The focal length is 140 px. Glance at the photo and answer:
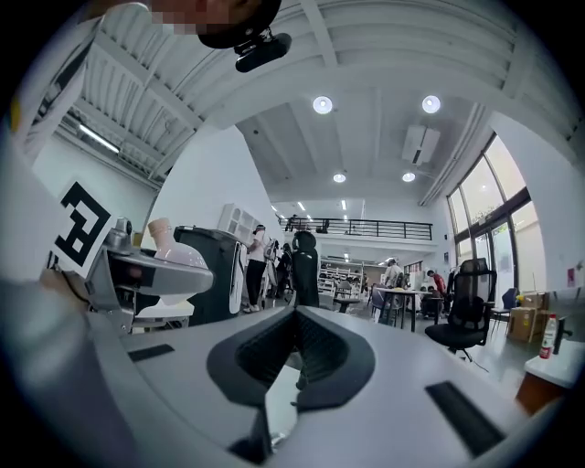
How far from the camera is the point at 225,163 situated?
2.298 m

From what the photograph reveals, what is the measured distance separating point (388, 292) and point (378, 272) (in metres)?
5.042

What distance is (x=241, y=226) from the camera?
109.80 inches

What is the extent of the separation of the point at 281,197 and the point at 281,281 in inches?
195.09

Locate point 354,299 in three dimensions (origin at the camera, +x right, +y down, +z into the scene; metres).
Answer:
(0.494, 0.519, 1.046)

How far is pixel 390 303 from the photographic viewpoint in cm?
159.1

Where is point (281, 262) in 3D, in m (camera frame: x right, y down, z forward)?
(-0.356, 0.713, 3.779)

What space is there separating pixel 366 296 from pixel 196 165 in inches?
269.68

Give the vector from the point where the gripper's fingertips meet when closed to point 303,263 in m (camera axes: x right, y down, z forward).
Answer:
(0.080, 0.161, 0.990)

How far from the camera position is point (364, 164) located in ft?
16.969

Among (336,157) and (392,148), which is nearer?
(392,148)

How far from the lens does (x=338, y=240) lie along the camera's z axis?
5930 millimetres

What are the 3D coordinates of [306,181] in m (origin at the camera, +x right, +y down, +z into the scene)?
(0.610, -2.875, 6.827)

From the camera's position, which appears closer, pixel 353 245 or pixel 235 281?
pixel 235 281

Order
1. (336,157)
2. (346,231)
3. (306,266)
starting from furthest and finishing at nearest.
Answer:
(346,231), (336,157), (306,266)

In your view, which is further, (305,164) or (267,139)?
(305,164)

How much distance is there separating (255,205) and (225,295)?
2.630 m

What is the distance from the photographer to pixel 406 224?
5140mm

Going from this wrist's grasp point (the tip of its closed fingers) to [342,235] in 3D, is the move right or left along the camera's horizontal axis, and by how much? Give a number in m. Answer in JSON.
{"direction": "right", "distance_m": 2.093}

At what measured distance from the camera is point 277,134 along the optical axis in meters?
4.731

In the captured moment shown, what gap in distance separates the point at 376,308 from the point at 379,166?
5.580 m

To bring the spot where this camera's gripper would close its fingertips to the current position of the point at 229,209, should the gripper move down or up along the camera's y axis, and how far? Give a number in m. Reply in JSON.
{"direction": "up", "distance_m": 0.585}

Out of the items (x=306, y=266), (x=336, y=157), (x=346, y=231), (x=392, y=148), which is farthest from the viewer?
(x=346, y=231)

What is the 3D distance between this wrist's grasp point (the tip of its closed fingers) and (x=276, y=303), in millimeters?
3439

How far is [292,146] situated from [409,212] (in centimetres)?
594.5

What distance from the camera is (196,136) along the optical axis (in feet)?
4.147

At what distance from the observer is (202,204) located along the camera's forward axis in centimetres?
195.6
